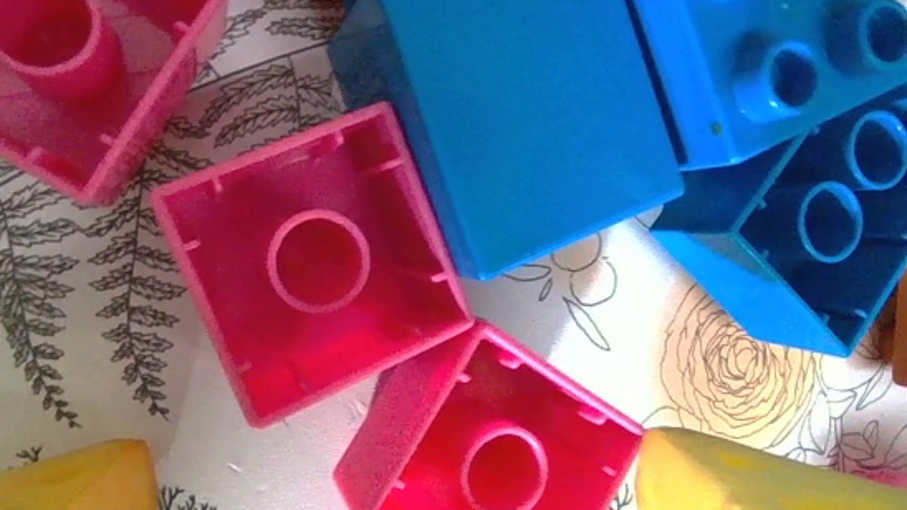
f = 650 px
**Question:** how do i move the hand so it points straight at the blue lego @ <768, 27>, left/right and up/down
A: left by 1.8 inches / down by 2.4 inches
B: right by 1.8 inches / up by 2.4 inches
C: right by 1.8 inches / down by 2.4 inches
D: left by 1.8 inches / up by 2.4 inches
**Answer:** B

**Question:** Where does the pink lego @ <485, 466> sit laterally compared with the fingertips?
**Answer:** Right by 0.5 inches.

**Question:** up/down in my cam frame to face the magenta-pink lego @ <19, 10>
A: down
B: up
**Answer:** B

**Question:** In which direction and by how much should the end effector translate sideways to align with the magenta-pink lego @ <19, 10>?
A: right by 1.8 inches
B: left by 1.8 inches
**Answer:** B

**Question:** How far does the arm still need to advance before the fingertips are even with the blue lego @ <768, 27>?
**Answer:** 0.5 inches.

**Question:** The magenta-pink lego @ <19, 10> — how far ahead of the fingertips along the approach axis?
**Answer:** 0.5 inches.

